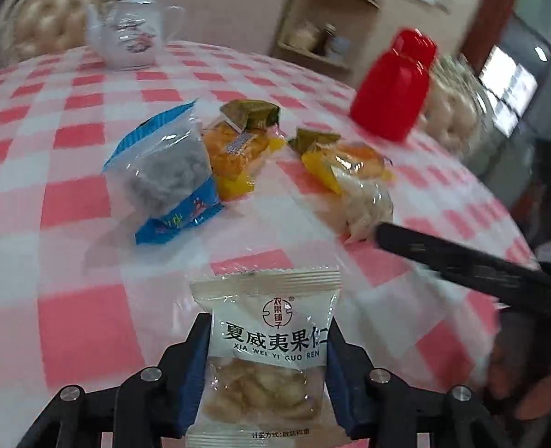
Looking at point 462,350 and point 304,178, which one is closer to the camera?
point 462,350

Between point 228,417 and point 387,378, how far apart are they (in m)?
0.06

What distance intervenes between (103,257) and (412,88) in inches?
20.20

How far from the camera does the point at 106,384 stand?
4.02 inches

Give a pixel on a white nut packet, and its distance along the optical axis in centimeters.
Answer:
(264, 363), 9.7 centimeters

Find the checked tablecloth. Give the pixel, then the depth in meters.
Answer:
(75,206), 0.172 meters

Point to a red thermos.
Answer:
(393, 84)

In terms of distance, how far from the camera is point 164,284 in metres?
0.15

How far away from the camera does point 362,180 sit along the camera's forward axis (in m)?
0.24

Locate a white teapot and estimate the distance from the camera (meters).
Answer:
[131,33], 0.365 meters

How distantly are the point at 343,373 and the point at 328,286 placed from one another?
0.04 metres

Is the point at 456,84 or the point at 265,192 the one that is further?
the point at 456,84

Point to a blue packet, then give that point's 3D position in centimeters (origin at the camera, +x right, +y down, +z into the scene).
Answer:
[165,169], at (-6.6, -3.4, 16.1)

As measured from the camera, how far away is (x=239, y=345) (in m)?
0.10

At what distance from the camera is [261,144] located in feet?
0.83

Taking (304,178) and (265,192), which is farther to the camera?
(304,178)

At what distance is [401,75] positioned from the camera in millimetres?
413

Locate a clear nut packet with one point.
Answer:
[366,206]

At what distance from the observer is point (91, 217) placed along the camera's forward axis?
171 millimetres

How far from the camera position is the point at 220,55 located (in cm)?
65.2

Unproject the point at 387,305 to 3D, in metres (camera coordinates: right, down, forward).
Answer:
(0.086, 0.061, 0.199)

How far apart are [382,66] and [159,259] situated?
19.31 inches

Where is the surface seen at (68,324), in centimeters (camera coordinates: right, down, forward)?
(-11.0, 5.1, 11.5)
